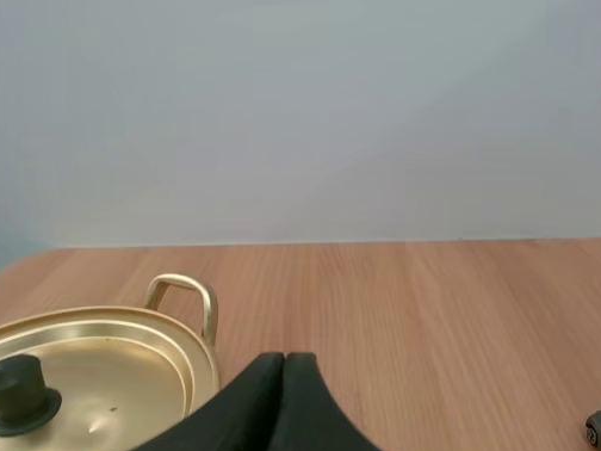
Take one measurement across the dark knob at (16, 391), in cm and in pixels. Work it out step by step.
Actual size ~ 3.2 cm
Endpoints: (5, 359), (31, 430)
Size in the image = sqrt((31 - 5)**2 + (430 - 359)**2) = 76 px
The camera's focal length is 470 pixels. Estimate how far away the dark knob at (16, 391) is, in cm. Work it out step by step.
Depth = focal length * actual size / size in the image = 470 * 3.2 / 76 = 19.8 cm
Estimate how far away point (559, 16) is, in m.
0.399
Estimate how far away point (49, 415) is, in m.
0.199
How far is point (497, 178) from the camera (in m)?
0.474
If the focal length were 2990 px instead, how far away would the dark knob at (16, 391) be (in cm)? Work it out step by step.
Depth = focal length * actual size / size in the image = 2990 * 3.2 / 76 = 125.9 cm
